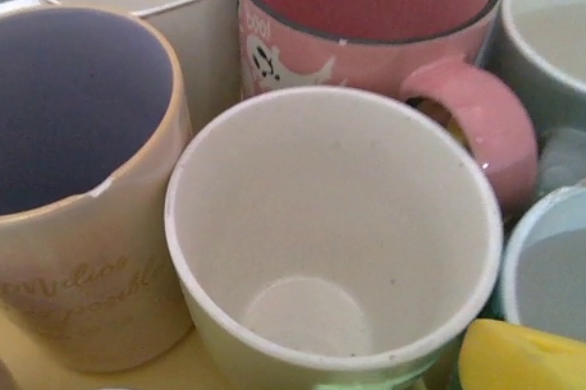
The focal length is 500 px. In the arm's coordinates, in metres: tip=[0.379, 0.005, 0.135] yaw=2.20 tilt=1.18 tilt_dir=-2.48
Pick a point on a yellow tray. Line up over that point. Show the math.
Yellow tray: pixel (183, 376)
Where the gripper would land: (235, 374)
Error right in the picture ≈ -0.027 m
Error up in the picture ≈ 0.029 m
Picture right, in the arm's axes = (cos(yaw), sin(yaw)) = (cos(2.20), sin(2.20)) = (-0.589, 0.808)
Picture up, in the arm's axes = (-sin(yaw), cos(yaw)) = (-0.808, -0.589)
Move = error right * picture right + error up * picture up = -0.027 * (-0.589, 0.808) + 0.029 * (-0.808, -0.589) = (-0.008, -0.039) m
Goal = tip + move = (0.379, 0.005) + (-0.008, -0.039) = (0.371, -0.034) m
Length of the move = sqrt((-0.008)^2 + (-0.039)^2) = 0.040 m
Lined up already (within 0.02 m)? 0.040 >= 0.02, so no
